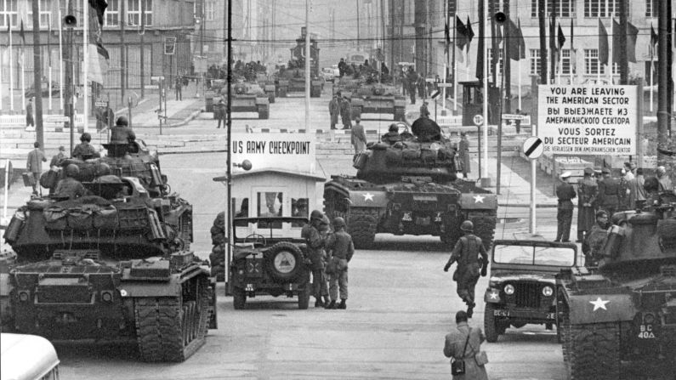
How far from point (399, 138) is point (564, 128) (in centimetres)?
451

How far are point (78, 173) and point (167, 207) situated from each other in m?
2.37

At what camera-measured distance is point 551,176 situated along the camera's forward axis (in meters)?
50.6

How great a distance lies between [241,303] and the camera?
2447 cm

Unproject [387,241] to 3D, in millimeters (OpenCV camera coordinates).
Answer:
(992, 1044, 35125)

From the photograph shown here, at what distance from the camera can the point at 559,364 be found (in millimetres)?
19766

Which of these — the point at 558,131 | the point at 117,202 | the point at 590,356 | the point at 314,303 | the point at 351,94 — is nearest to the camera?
the point at 590,356

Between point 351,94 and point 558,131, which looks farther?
point 351,94

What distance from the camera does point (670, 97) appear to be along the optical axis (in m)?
48.7

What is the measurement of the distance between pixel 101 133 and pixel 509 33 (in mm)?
14876

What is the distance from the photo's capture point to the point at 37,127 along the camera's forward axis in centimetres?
5194

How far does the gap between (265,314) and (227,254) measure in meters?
2.36

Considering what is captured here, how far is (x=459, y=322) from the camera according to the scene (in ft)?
53.2

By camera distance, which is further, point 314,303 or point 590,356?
point 314,303

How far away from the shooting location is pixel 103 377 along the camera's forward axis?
731 inches

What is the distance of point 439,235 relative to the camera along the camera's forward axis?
3272 centimetres

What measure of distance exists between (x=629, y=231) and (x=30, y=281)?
6624 mm

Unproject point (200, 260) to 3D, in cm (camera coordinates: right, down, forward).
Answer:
(-171, 88, 2167)

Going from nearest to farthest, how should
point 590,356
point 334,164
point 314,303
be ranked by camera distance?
point 590,356 < point 314,303 < point 334,164

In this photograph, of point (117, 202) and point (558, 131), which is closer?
point (117, 202)

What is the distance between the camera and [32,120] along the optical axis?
64.4 meters

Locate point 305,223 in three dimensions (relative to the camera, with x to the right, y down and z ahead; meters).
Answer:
(-0.48, 0.49, 25.81)

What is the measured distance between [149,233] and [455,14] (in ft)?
145
